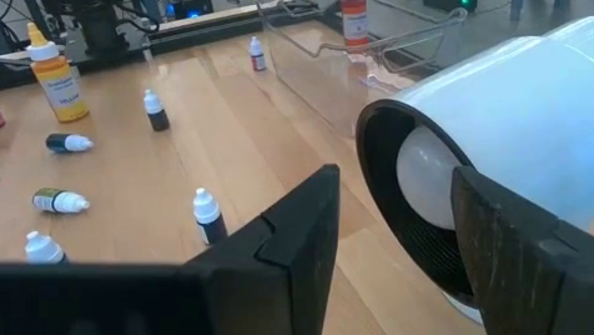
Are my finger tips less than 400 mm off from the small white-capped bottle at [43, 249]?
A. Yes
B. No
A
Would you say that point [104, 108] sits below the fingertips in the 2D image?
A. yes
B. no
B
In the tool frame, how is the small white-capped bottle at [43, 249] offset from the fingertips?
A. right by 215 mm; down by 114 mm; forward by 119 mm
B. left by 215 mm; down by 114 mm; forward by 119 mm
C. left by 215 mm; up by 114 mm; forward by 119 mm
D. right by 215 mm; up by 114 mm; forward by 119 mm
B
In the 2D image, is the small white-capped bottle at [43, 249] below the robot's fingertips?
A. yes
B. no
A
